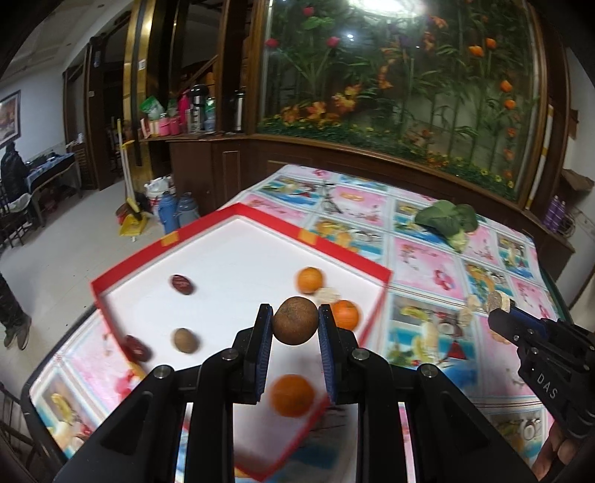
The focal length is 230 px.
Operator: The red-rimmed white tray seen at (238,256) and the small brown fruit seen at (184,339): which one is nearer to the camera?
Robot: the small brown fruit
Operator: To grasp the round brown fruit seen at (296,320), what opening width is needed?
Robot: 22 mm
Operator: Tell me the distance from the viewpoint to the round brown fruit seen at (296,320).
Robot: 106 mm
